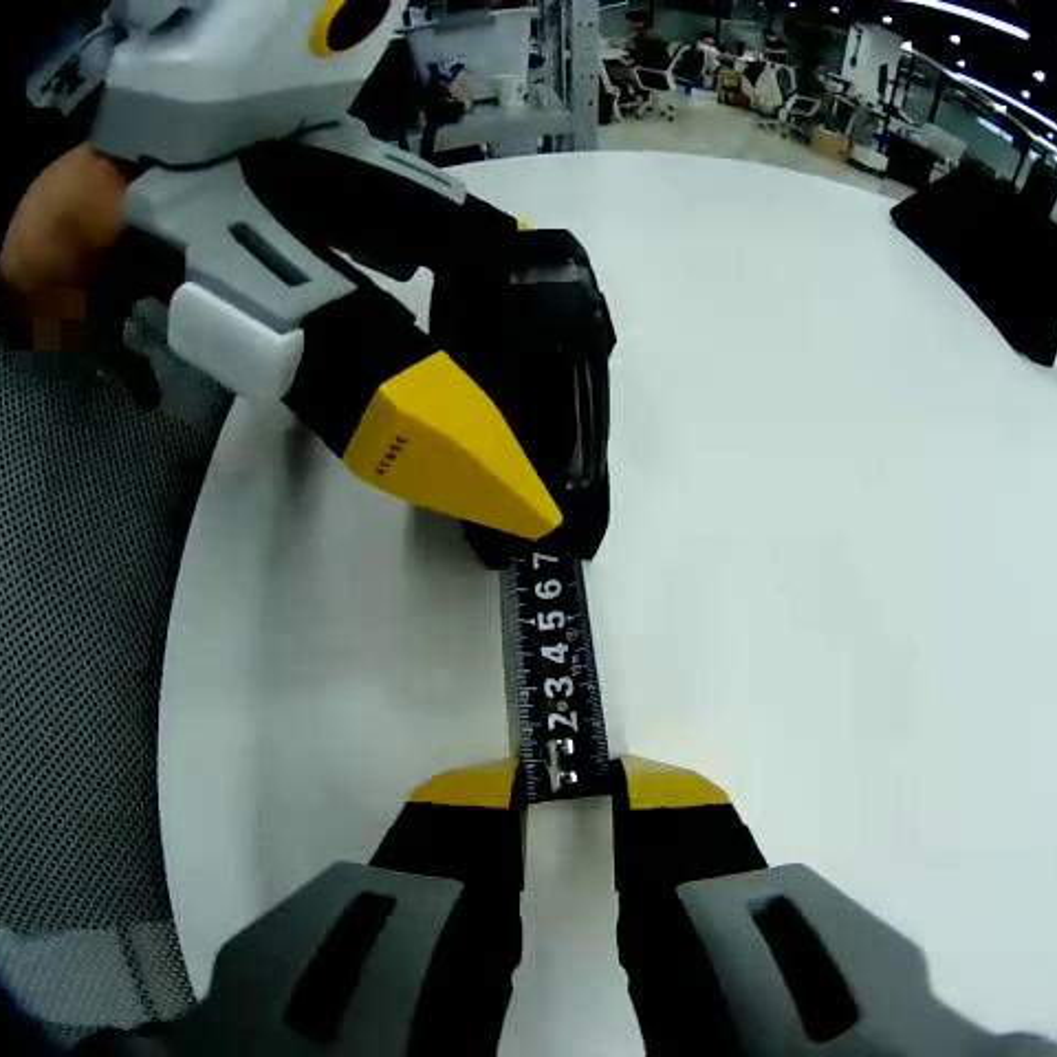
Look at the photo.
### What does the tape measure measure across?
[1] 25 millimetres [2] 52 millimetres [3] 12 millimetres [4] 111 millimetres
1

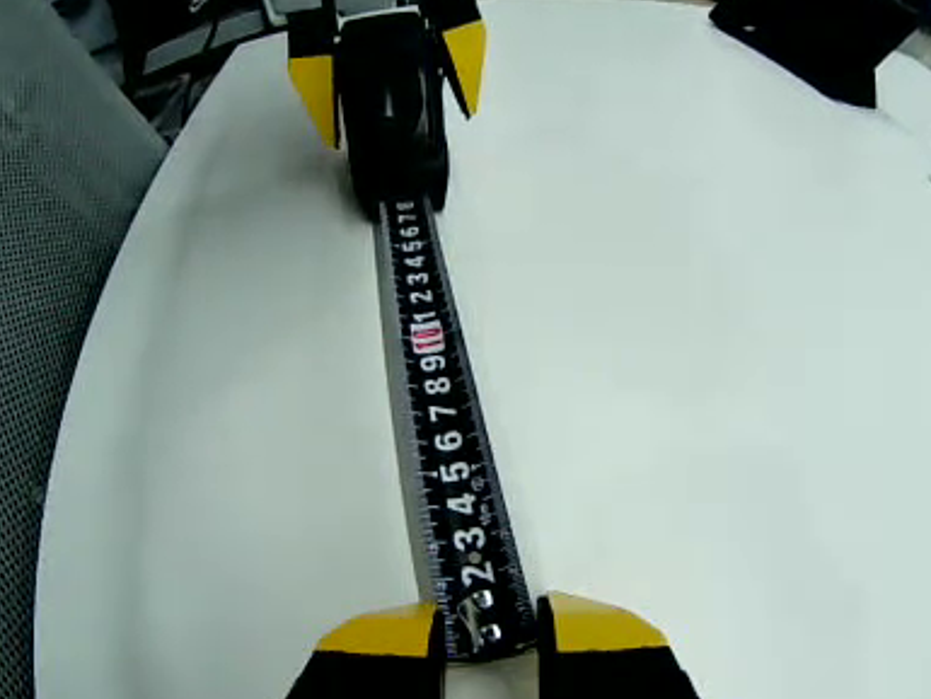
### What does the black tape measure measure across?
26 millimetres

